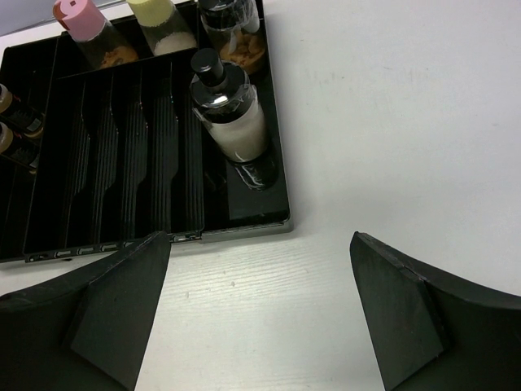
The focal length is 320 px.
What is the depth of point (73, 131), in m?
0.443
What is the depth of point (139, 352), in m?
0.116
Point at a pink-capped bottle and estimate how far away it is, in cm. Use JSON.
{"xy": [102, 44], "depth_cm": 41.3}
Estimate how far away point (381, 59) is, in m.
0.405
